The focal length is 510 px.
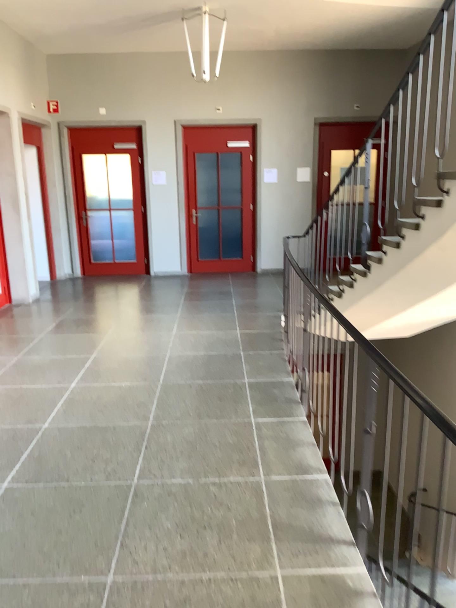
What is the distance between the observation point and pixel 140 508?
2500 millimetres

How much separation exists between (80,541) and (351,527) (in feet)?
4.04

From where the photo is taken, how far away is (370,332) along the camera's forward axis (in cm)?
489

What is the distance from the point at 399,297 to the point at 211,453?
2.12 m

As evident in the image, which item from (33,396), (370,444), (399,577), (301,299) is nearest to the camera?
(399,577)

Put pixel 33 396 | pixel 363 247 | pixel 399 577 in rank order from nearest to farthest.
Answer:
pixel 399 577 → pixel 33 396 → pixel 363 247

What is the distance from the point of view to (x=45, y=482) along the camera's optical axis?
271 centimetres

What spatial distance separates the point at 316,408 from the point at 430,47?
90.0 inches

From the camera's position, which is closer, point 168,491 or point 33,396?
point 168,491

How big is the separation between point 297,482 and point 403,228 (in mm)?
1895

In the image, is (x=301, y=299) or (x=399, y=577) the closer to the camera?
(x=399, y=577)

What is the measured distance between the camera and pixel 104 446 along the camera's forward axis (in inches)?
121

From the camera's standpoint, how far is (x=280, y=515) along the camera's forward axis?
2434mm

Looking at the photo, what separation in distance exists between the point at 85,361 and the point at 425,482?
349cm

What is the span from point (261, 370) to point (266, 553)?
2175 millimetres

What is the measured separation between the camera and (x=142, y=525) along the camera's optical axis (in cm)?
238

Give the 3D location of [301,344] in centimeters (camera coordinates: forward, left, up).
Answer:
(350, -52, -33)

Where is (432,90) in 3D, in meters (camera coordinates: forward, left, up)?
(2.95, -1.20, 1.21)

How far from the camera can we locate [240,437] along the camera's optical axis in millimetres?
3188

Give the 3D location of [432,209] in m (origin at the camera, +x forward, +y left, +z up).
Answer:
(3.14, -1.28, 0.55)

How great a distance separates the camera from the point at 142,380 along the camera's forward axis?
13.4ft

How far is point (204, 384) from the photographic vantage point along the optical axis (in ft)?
13.1
